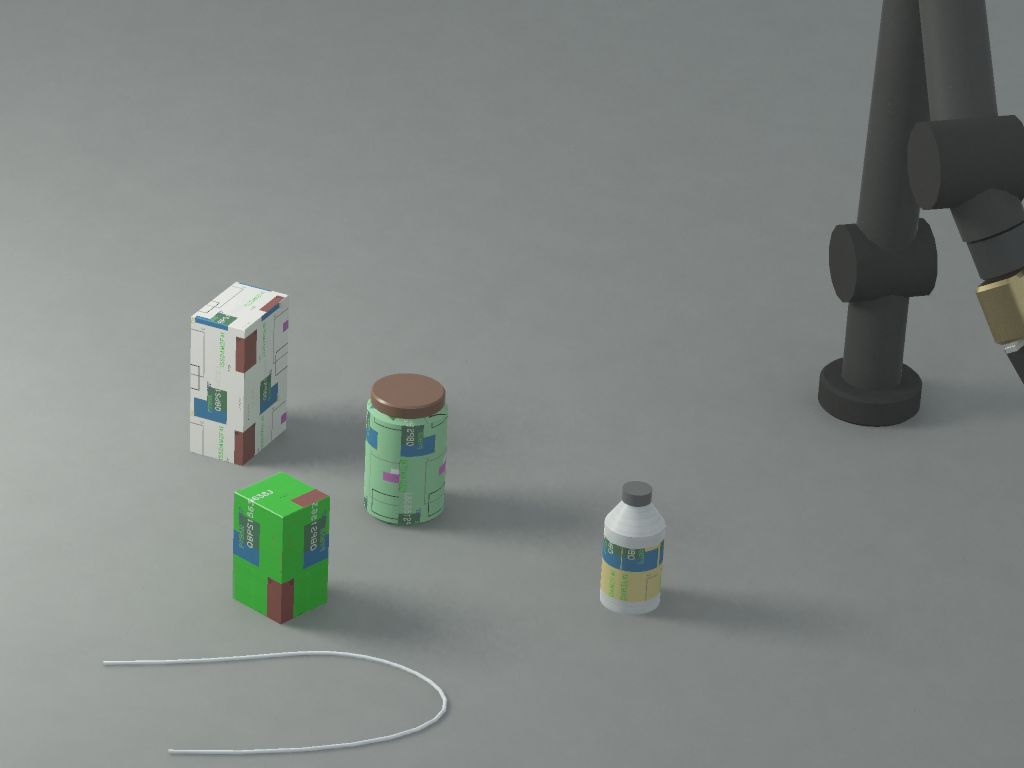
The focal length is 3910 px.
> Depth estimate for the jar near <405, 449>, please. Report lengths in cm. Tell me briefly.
404 cm, roughly.
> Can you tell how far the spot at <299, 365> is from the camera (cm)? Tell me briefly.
440 cm.
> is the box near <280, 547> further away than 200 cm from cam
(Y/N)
Y
